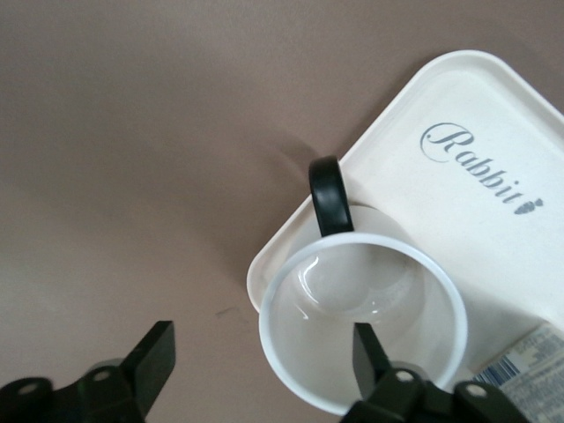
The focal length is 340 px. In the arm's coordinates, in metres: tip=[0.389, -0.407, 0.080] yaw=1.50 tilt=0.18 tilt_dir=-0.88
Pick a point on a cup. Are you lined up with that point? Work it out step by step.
Cup: at (353, 269)
Going straight down, the gripper lands at: (263, 342)
Gap right in the image ≈ 0.049 m
Gap up in the image ≈ 0.007 m
Image right, in the arm's axes = (cos(yaw), sin(yaw)) = (cos(1.50), sin(1.50)) = (0.071, 0.997)
Image up, in the arm's axes = (-sin(yaw), cos(yaw)) = (-0.997, 0.071)
Move = gap right × image right + gap up × image up = 0.049 × (0.071, 0.997) + 0.007 × (-0.997, 0.071) = (-0.004, 0.049) m
New position = tip + move = (0.389, -0.407) + (-0.004, 0.049) = (0.385, -0.358) m
Distance to move = √((-0.004)² + 0.049²) = 0.049 m
Lined up (within 0.02 m)? 0.049 ≥ 0.02, so no
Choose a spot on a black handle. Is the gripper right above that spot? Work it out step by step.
Black handle: at (326, 180)
Going straight down, the gripper lands at: (263, 342)
Gap right in the image ≈ 0.030 m
Gap up in the image ≈ 0.077 m
Image right, in the arm's axes = (cos(yaw), sin(yaw)) = (cos(1.50), sin(1.50)) = (0.071, 0.997)
Image up, in the arm's axes = (-sin(yaw), cos(yaw)) = (-0.997, 0.071)
Move = gap right × image right + gap up × image up = 0.030 × (0.071, 0.997) + 0.077 × (-0.997, 0.071) = (-0.075, 0.035) m
New position = tip + move = (0.389, -0.407) + (-0.075, 0.035) = (0.314, -0.372) m
Distance to move = √((-0.075)² + 0.035²) = 0.083 m
Lined up (within 0.02 m)? 0.083 ≥ 0.02, so no
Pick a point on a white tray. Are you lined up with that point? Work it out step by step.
White tray: at (502, 256)
Going straight down, the gripper lands at: (263, 342)
Gap right in the image ≈ 0.146 m
Gap up in the image ≈ 0.019 m
Image right, in the arm's axes = (cos(yaw), sin(yaw)) = (cos(1.50), sin(1.50)) = (0.071, 0.997)
Image up, in the arm's axes = (-sin(yaw), cos(yaw)) = (-0.997, 0.071)
Move = gap right × image right + gap up × image up = 0.146 × (0.071, 0.997) + 0.019 × (-0.997, 0.071) = (-0.009, 0.147) m
New position = tip + move = (0.389, -0.407) + (-0.009, 0.147) = (0.380, -0.260) m
Distance to move = √((-0.009)² + 0.147²) = 0.147 m
Lined up (within 0.02 m)? 0.147 ≥ 0.02, so no
